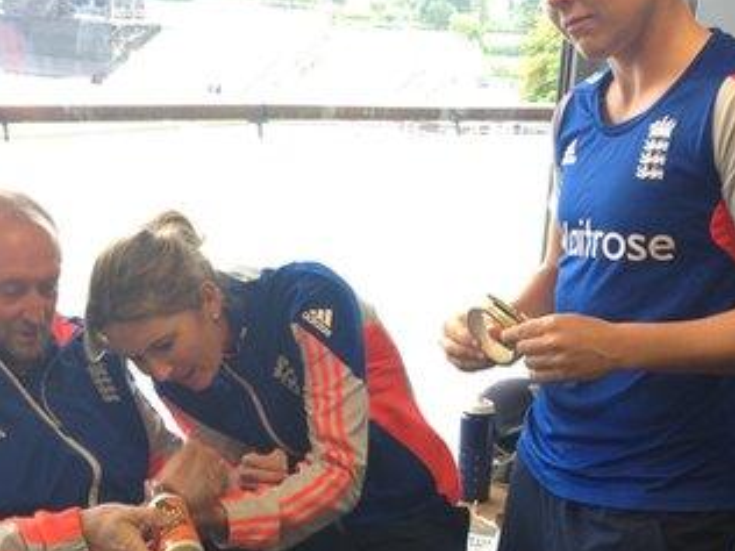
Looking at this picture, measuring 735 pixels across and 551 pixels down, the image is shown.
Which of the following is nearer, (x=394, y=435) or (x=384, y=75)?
(x=394, y=435)

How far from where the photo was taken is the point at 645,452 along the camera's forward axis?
1.18 metres

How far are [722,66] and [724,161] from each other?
0.37 ft

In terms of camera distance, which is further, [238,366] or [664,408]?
[238,366]

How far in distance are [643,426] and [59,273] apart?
2.87ft

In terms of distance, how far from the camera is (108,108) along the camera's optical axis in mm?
2110

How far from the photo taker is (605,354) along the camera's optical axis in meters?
1.09

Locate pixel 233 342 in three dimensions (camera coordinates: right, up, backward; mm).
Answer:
(-205, -103, -1621)

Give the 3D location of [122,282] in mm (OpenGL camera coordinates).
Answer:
(-345, -10, -1488)

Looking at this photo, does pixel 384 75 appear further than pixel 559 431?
Yes

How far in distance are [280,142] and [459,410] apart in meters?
0.76

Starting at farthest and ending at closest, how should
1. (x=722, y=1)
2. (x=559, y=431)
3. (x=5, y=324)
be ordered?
(x=722, y=1)
(x=5, y=324)
(x=559, y=431)

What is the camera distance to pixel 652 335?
1.09 meters

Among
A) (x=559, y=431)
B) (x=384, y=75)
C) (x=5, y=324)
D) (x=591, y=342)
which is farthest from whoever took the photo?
(x=384, y=75)

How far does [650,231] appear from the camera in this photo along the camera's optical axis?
44.7 inches

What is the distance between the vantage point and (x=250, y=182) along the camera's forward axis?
2.41 m

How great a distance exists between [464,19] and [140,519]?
1650 mm

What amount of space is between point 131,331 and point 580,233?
2.15 ft

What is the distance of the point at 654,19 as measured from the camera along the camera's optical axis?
46.3 inches

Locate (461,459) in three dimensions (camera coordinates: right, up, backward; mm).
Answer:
(214, -417, -2406)

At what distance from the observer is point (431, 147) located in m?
2.68

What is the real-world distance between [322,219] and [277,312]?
0.95m

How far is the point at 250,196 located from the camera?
2426mm
